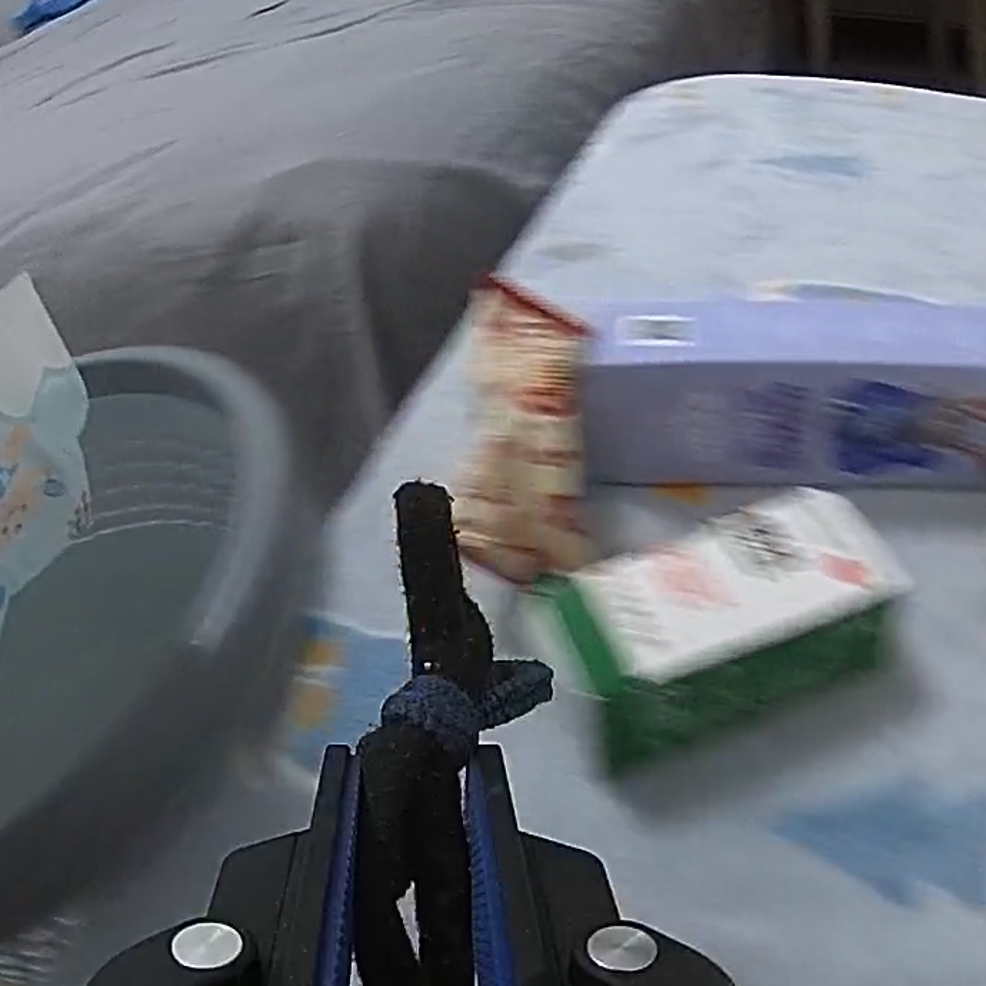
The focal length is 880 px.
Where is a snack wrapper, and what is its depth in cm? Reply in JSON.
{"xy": [516, 443], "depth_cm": 23.2}
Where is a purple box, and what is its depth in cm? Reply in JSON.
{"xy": [833, 410], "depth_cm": 21.7}
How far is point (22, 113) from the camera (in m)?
0.834
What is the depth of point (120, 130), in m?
0.582
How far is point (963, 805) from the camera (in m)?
0.164
